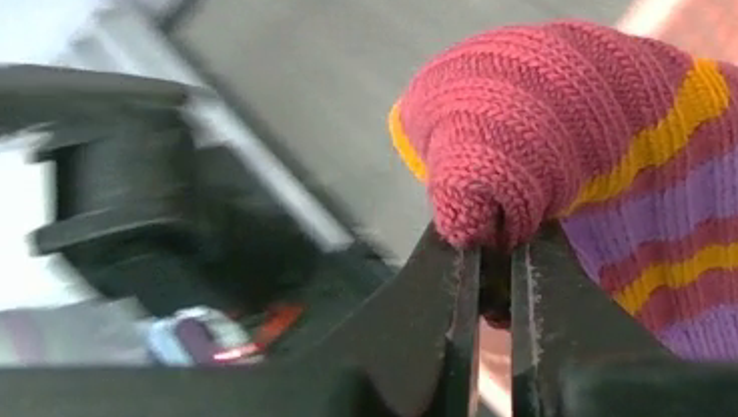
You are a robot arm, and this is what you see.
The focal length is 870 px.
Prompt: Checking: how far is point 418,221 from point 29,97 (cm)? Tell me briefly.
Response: In the real scene, point 418,221 and point 29,97 are separated by 28.5 centimetres, point to point.

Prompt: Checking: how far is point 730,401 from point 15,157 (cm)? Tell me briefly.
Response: In the real scene, point 730,401 and point 15,157 are separated by 44.0 centimetres, point to point.

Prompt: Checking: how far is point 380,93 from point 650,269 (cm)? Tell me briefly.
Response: In the real scene, point 380,93 and point 650,269 are separated by 38.8 centimetres, point to point.

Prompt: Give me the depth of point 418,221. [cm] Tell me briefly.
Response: Seen from the camera, point 418,221 lies at a depth of 47.8 centimetres.

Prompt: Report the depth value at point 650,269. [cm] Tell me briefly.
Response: Seen from the camera, point 650,269 lies at a depth of 14.6 centimetres.

